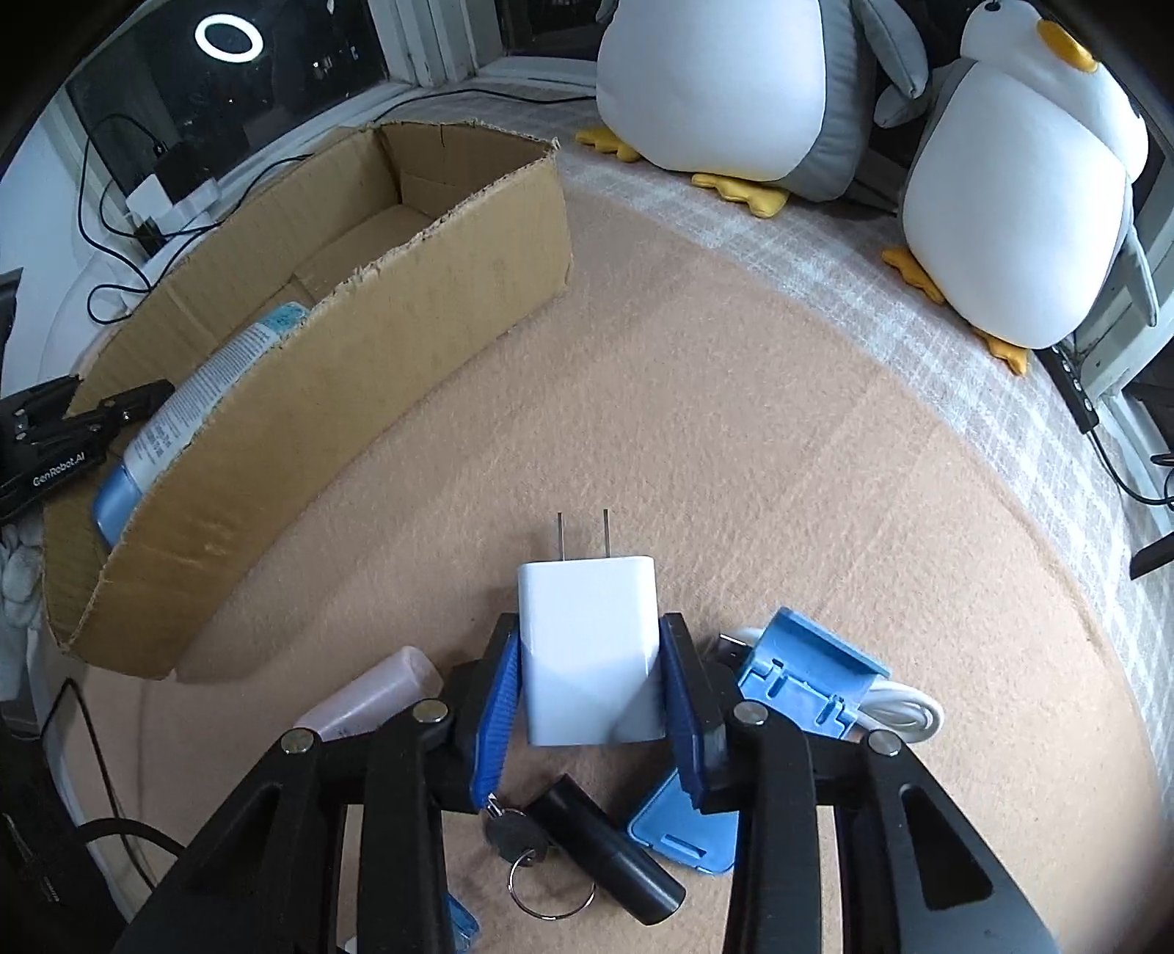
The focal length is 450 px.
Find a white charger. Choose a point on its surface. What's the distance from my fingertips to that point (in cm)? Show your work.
Where the fingertips would meet: at (592, 635), depth ≈ 12.9 cm
White charger: at (588, 614), depth ≈ 10.6 cm
Forward = object depth − fingertip depth = 10.6 − 12.9 = -2.3 cm
Right of the fingertips ≈ -0.1 cm
Down from the fingertips ≈ -1.2 cm
Distance = √(forward² + right² + down²) = √((-2.3)² + (-0.1)² + (-1.2)²) = 2.6 cm
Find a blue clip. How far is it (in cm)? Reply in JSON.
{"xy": [800, 671], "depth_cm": 10.0}
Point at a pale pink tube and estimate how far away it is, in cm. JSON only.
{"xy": [405, 677], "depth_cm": 10.8}
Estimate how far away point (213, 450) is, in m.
0.09
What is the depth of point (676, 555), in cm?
13.3
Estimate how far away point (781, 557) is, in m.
0.13
